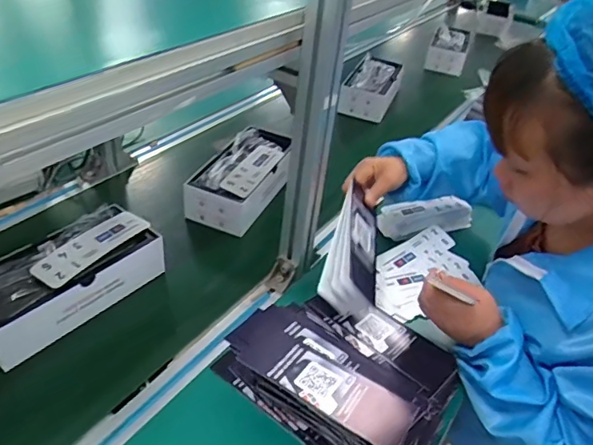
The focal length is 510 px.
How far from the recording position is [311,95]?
65.3 centimetres

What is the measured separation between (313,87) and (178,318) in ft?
1.295

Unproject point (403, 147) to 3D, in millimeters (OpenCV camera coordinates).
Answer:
(173, -121, 831)

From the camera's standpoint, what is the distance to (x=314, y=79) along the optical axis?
0.640 m

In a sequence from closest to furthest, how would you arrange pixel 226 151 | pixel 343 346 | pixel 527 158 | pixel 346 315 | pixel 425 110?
pixel 527 158 < pixel 343 346 < pixel 346 315 < pixel 226 151 < pixel 425 110

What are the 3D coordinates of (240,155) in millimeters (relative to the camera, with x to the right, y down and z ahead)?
(-107, -127, 980)

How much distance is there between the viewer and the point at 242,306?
80.1cm

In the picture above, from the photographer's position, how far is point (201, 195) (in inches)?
35.26

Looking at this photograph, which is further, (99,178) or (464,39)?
(464,39)

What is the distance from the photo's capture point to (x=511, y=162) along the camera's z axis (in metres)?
0.558

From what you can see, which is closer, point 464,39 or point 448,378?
point 448,378

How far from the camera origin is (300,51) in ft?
2.051

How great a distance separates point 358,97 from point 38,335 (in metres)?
0.895

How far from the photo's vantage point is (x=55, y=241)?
29.24 inches

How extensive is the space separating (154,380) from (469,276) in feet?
1.790

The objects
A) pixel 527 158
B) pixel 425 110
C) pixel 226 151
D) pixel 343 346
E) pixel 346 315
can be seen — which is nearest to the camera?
pixel 527 158

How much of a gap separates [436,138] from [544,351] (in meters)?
0.397

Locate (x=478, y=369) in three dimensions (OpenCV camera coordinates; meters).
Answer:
(0.240, 0.194, 0.681)

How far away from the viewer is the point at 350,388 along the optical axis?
23.19 inches

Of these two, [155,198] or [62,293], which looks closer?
[62,293]

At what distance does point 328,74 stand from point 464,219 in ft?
1.654

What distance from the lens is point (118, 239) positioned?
759 mm

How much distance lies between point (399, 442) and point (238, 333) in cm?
22.1
